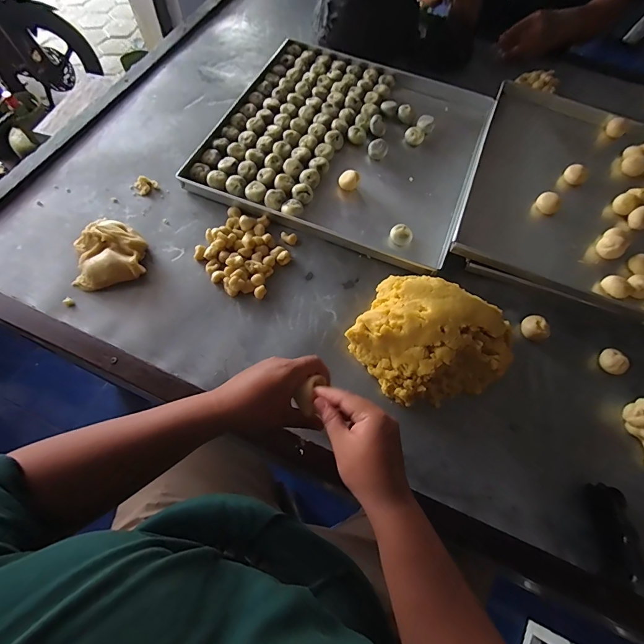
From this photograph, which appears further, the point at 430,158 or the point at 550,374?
the point at 430,158

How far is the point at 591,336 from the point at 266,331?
0.523 metres

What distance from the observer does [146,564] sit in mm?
242

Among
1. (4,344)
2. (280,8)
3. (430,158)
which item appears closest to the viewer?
(430,158)

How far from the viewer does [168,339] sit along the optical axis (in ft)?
1.816

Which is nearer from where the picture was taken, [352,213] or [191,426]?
[191,426]

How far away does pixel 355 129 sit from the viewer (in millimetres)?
748

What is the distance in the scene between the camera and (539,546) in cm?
45.4

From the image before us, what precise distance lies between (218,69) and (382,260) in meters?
0.627

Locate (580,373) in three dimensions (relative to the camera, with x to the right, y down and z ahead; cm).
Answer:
(40.1, 7.9, 55.9)

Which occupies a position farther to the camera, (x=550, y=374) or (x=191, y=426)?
(x=550, y=374)

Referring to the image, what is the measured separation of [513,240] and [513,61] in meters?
0.566

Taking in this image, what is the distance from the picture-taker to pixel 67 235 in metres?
0.632

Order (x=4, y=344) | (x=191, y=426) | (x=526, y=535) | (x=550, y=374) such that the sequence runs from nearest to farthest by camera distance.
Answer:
(x=191, y=426) → (x=526, y=535) → (x=550, y=374) → (x=4, y=344)

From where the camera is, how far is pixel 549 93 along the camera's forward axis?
0.826 meters

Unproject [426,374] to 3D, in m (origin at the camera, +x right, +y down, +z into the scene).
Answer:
(0.144, 0.073, 0.496)

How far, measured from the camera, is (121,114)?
0.767m

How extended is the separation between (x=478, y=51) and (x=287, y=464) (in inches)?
46.49

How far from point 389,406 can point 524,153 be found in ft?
1.996

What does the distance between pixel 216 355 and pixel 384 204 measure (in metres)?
0.420

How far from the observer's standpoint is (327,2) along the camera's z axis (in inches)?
31.01

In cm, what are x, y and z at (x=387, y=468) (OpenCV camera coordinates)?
(6.4, 14.3, 35.3)

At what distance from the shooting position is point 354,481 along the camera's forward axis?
361mm
